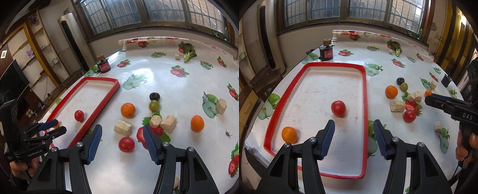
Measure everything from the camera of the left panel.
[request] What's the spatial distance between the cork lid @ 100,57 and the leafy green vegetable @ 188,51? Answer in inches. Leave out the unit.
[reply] 17.5
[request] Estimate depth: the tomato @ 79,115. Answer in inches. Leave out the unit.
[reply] 9.7
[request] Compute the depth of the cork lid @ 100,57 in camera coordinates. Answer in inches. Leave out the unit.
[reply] 14.7
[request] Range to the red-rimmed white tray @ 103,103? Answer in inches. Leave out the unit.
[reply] 10.0
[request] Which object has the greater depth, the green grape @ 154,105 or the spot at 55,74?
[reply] spot at 55,74
